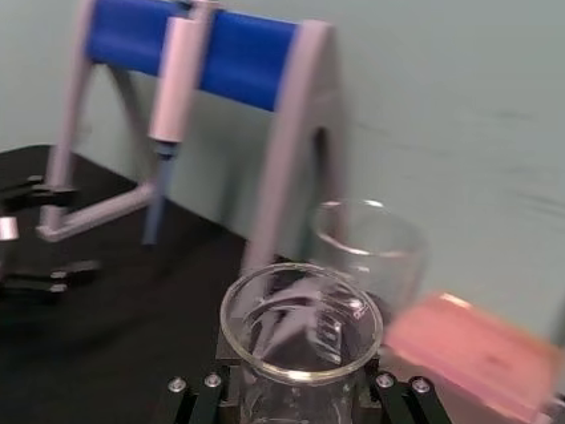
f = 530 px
(1) closer to camera: the surface at 111,0 or the surface at 194,4?
Options: the surface at 194,4 | the surface at 111,0
Solution: the surface at 194,4
(2) Which object, the surface at 564,61 or the surface at 351,99, has more distance to the camera?
Options: the surface at 351,99 | the surface at 564,61
Solution: the surface at 351,99
(3) Camera distance of the surface at 525,210?
Options: 26 cm | 42 cm
Solution: 42 cm
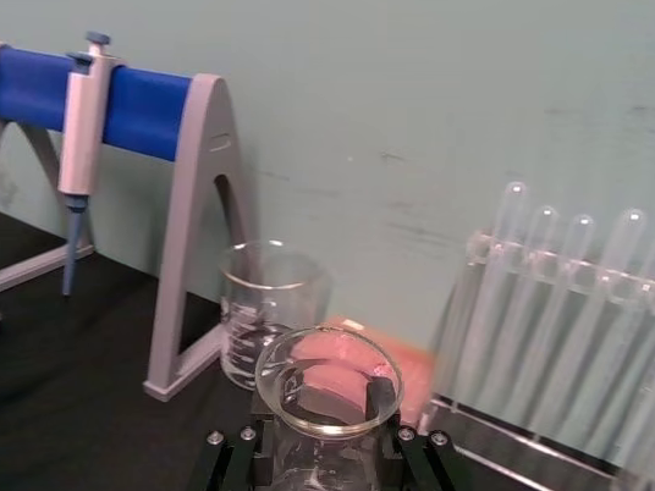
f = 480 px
(4) Camera distance of the surface at 80,439?
Options: 56 cm | 37 cm
Solution: 37 cm
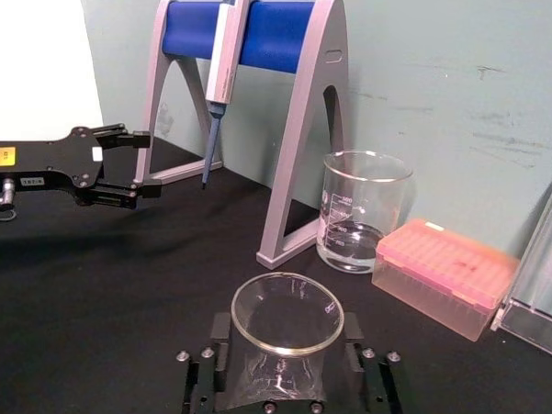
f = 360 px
(5) Camera distance of the surface at 25,288?
Options: 35 cm | 53 cm
Solution: 35 cm
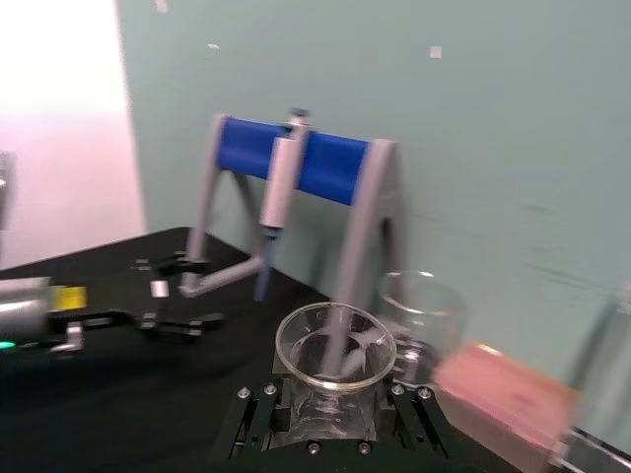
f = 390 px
(6) Camera distance of the surface at 332,392?
Options: 25 cm | 14 cm | 8 cm
Solution: 14 cm
